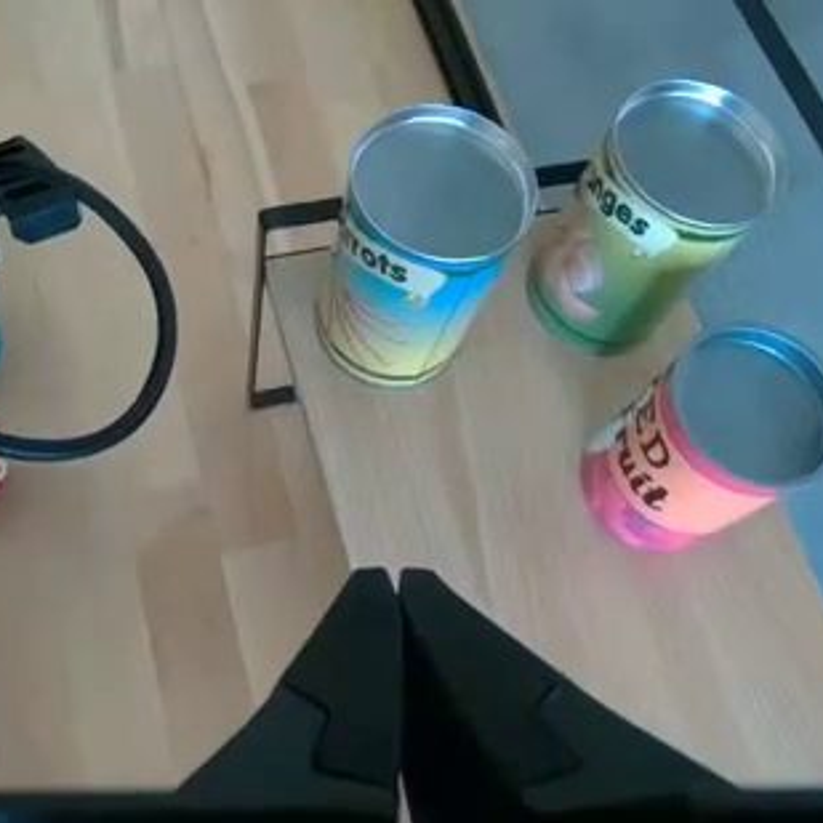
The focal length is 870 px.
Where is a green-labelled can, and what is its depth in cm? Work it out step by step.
Position in the image: (675, 190)
Edge pixels: (581, 175), (718, 258)
Apparent size = √((718 - 581)² + (258 - 175)²) = 160 px
Actual size ≈ 6.1 cm
Distance from the camera = focal length · actual size / apparent size = 870 · 6.1 / 160 = 33.2 cm
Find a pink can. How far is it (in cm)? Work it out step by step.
Position in the image: (723, 438)
Edge pixels: (619, 537), (813, 354)
Apparent size = √((813 - 619)² + (537 - 354)²) = 267 px
Actual size ≈ 9.9 cm
Distance from the camera = focal length · actual size / apparent size = 870 · 9.9 / 267 = 32.3 cm
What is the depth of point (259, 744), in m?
0.064
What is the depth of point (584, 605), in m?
0.355
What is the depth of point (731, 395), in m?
0.308
